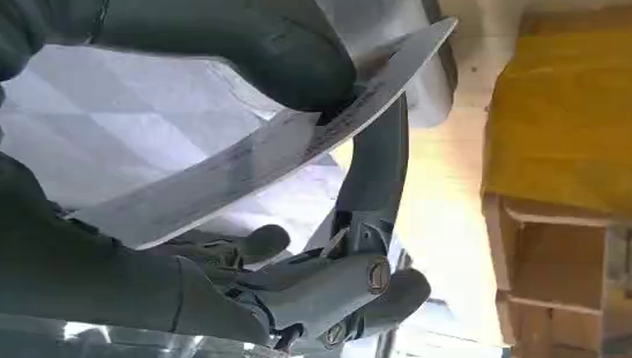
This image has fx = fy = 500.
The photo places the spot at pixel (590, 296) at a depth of 130 millimetres.
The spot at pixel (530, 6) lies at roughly 147 millimetres from the camera.
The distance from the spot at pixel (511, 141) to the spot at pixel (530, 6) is 49 millimetres.
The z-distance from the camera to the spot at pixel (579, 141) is 122 millimetres.
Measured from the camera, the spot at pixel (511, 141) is 130 millimetres away.
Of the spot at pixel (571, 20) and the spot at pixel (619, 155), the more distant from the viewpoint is the spot at pixel (571, 20).
